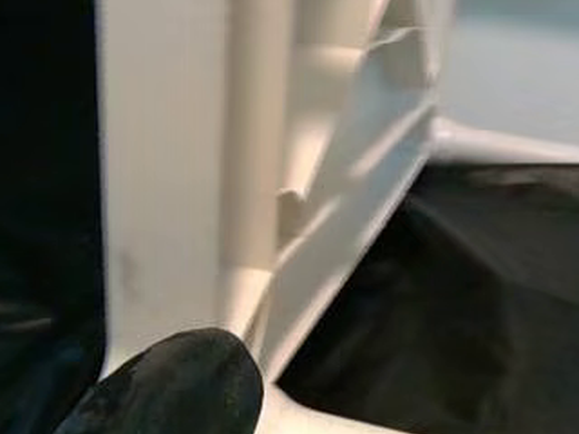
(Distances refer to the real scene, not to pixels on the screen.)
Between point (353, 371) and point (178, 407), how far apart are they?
0.769ft

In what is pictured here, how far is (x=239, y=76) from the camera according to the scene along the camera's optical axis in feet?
0.766

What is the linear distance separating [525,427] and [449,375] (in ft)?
0.145

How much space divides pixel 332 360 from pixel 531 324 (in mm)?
112

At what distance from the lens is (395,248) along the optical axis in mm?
446

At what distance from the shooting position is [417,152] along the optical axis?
0.586 m

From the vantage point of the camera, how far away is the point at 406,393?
0.293m

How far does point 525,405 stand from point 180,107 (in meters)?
0.182

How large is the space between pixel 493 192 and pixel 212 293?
40.7cm

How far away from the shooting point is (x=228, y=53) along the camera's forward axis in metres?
0.214

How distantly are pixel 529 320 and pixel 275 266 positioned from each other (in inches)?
6.40

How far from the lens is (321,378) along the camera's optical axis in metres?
0.301

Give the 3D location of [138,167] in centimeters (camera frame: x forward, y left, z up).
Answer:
(21.4, 4.1, 1.4)

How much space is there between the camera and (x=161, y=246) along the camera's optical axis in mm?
226

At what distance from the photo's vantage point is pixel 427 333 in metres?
0.345

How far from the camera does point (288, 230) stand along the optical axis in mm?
287

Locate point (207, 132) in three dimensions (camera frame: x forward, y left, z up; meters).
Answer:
(0.214, 0.022, 0.023)

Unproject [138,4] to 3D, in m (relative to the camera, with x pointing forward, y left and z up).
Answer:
(0.196, 0.037, 0.054)
